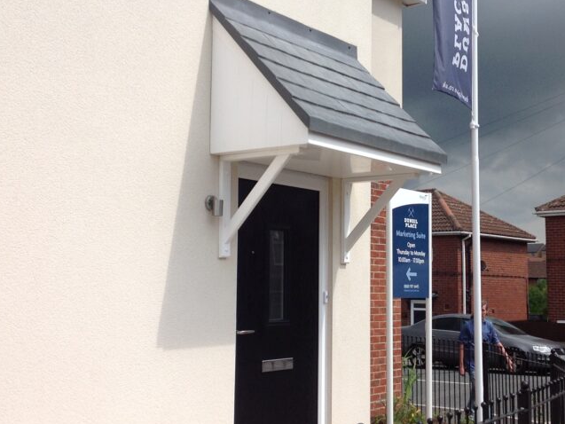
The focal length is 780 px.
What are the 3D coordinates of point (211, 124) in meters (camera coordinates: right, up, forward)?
(-0.45, 0.56, 5.00)

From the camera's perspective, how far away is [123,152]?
14.5 ft

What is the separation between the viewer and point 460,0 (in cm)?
809

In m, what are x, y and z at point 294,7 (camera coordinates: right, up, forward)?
(0.09, 1.55, 5.86)

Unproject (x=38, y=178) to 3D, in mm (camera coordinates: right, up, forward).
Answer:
(-1221, 168, 3983)

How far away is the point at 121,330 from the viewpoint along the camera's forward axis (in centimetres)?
433

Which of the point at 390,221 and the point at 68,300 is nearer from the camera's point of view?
the point at 68,300

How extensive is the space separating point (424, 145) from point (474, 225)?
8.68 ft

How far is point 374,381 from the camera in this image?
7668mm

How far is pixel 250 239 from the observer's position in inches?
211

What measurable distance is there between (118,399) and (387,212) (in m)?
3.51

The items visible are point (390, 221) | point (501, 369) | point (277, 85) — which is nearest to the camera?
point (277, 85)

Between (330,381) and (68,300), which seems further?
(330,381)

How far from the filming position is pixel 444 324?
23.3 m

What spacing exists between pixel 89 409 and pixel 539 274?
212 ft

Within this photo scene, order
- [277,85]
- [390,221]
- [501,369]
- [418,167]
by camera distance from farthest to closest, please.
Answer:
[501,369] > [390,221] > [418,167] > [277,85]

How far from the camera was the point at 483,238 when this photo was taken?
33754 mm

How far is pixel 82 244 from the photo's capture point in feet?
13.7

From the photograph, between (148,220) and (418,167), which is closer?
(148,220)

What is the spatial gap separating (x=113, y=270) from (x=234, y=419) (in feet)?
4.71

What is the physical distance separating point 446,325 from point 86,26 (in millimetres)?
20352

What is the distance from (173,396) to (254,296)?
3.25 feet

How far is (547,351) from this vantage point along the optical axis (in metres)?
19.4
